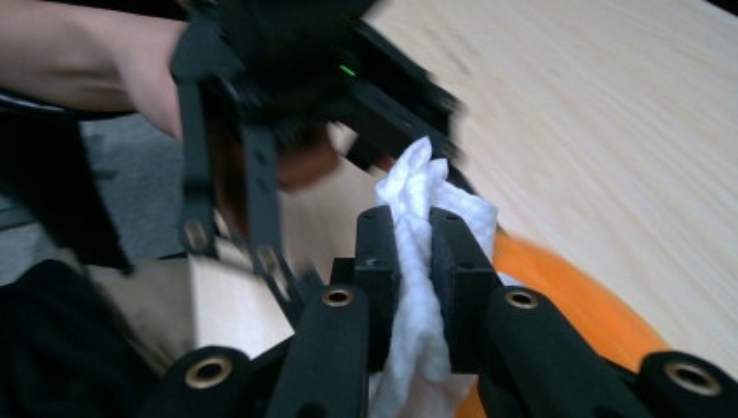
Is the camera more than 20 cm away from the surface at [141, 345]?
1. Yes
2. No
1.
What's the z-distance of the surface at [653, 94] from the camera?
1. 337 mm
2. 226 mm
1.
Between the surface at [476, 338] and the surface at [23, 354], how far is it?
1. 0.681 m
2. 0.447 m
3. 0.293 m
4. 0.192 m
3.
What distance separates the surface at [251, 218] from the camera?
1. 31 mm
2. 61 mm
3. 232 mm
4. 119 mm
4.
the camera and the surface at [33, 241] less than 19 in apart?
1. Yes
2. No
2.
